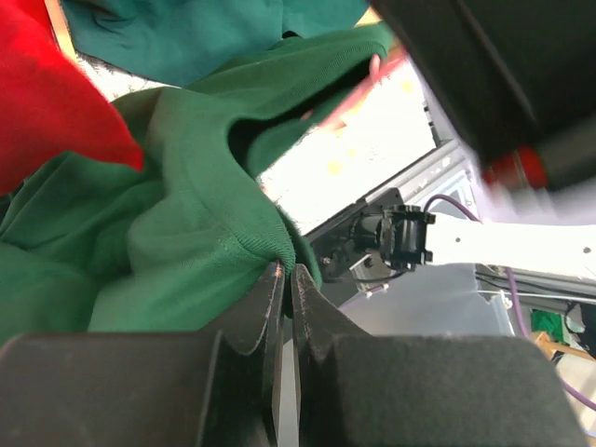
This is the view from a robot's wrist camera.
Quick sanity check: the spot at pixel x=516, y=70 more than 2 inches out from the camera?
Yes
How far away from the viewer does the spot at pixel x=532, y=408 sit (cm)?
It's roughly 3 centimetres from the lens.
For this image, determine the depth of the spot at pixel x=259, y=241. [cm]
Approximately 15 centimetres.
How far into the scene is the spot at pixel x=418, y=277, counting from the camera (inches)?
Close to 26 inches.
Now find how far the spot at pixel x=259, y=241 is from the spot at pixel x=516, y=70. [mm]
Around 108 millimetres, point to point.
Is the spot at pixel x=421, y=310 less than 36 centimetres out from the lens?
No
